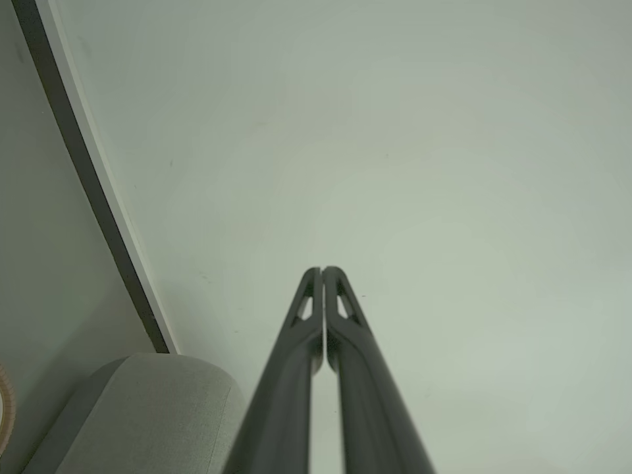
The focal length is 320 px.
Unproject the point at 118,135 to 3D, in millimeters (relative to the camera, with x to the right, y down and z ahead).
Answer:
(-375, -192, 610)

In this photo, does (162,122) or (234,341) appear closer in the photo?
(162,122)

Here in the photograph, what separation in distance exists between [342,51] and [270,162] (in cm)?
22.8

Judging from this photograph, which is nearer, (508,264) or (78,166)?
(78,166)

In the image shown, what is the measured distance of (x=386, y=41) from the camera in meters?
0.517

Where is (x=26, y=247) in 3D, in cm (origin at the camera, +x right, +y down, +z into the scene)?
(-49.7, 1.8, 53.4)

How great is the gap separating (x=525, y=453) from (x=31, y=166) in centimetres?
179.3

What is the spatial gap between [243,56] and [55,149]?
39.8 cm

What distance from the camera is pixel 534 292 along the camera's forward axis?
769mm

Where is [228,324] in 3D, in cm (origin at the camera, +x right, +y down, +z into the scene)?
(-24.2, 24.3, 88.0)

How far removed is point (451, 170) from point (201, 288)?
2.100 feet

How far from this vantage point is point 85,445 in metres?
0.484

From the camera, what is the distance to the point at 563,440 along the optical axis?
45.31 inches

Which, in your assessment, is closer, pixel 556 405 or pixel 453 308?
pixel 453 308

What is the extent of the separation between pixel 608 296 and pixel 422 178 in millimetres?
589

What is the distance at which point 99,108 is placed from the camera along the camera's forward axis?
584 millimetres

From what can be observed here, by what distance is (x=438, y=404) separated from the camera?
1.048m

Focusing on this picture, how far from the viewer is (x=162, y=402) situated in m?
0.552

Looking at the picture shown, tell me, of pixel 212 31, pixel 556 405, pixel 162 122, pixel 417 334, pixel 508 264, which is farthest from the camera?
pixel 556 405

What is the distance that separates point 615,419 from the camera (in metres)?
1.068

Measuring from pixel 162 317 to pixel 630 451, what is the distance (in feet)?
6.084

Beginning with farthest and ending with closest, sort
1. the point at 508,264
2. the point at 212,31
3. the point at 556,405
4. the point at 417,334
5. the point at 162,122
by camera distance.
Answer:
the point at 556,405 → the point at 417,334 → the point at 508,264 → the point at 162,122 → the point at 212,31

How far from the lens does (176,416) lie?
0.532 metres
